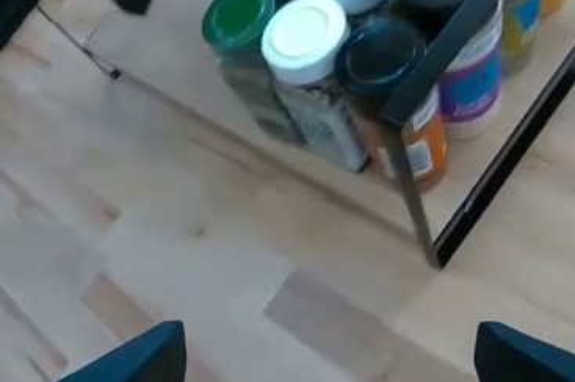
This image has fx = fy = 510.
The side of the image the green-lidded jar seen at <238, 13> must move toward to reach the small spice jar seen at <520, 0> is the right.
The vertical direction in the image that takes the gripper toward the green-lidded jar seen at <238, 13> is up.
